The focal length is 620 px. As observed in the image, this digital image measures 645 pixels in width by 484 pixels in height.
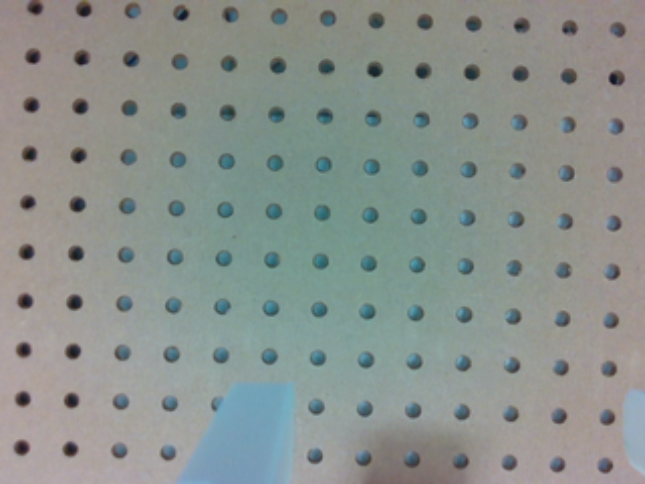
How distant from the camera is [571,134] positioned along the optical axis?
32.0cm

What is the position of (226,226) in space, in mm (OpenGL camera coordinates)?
(-50, 7, -316)

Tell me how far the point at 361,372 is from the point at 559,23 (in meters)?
0.20

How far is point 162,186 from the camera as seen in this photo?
0.32 meters

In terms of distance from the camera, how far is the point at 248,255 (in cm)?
31.7

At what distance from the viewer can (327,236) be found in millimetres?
317

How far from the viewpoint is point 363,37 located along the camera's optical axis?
318mm

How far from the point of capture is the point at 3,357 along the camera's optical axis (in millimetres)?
316

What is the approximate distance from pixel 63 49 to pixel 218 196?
109 millimetres

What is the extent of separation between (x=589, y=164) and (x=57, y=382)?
0.29 metres

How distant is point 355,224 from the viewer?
31.7 cm

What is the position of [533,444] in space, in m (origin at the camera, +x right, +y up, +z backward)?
(0.107, -0.104, -0.318)

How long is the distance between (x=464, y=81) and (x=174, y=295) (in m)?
0.18

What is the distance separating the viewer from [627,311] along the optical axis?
1.046 feet

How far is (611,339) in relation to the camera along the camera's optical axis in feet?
1.05

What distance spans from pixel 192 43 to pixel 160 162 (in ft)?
0.21

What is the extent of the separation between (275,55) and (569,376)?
22.3 cm

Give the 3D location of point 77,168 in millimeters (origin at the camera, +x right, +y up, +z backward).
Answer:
(-125, 37, -317)
